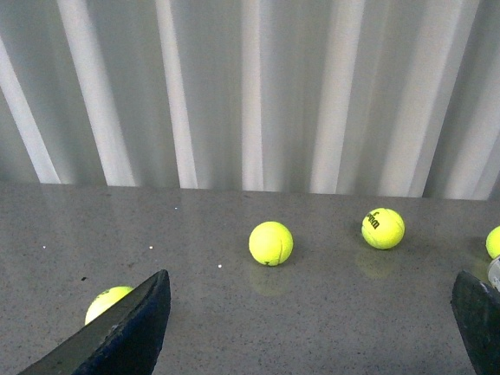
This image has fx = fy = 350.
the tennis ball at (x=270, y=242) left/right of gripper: left
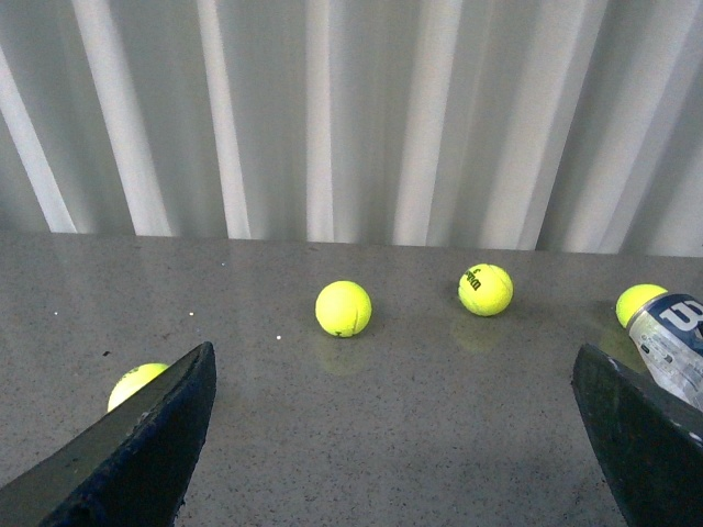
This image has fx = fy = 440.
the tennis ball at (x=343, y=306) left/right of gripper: left
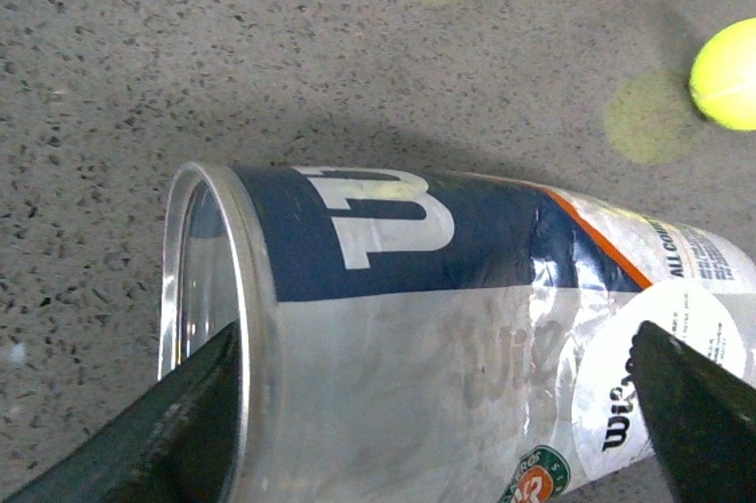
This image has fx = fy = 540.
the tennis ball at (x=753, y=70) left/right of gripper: right
